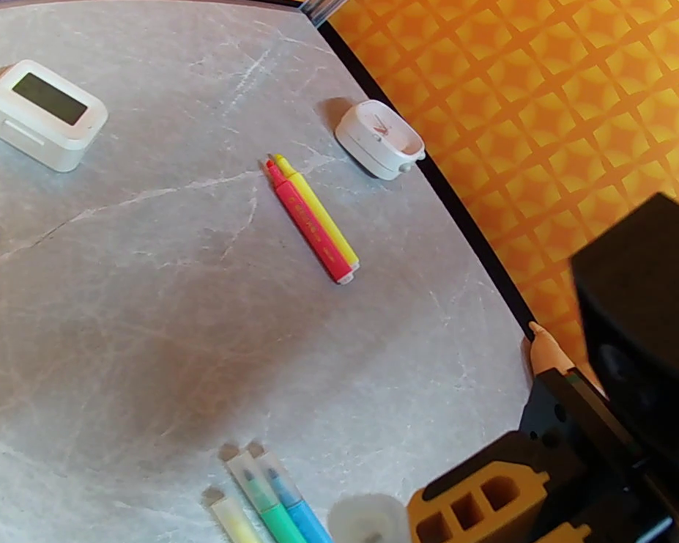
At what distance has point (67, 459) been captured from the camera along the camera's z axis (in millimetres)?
200

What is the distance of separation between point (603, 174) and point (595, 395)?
54.6 cm

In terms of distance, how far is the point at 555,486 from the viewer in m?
0.126

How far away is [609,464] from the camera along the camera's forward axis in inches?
4.89

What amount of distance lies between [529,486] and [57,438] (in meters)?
0.213

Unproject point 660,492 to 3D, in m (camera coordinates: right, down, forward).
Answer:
(0.095, 0.065, 0.112)

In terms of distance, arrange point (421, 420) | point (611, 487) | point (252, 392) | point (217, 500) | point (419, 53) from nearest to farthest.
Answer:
point (611, 487) → point (217, 500) → point (252, 392) → point (421, 420) → point (419, 53)

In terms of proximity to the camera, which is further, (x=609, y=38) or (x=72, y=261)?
(x=609, y=38)

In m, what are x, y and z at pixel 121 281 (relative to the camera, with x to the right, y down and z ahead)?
(-0.131, 0.003, 0.272)

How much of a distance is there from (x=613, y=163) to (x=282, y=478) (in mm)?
572

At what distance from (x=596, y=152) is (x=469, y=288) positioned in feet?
0.875

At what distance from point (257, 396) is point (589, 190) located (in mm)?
532

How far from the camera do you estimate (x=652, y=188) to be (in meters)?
0.556

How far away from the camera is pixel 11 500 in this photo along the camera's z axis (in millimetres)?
169

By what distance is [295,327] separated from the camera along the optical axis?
0.353m

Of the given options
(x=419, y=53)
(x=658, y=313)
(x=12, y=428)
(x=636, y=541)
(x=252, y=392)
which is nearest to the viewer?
(x=658, y=313)

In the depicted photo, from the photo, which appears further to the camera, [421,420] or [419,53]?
[419,53]

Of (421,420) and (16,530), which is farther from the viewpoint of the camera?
(421,420)

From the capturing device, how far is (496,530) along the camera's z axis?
12.3 centimetres

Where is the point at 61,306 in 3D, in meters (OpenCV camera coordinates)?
(-0.155, 0.015, 0.237)

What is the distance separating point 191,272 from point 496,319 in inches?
15.90

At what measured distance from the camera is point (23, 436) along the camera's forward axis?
190mm

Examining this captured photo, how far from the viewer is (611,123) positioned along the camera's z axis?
0.560 m
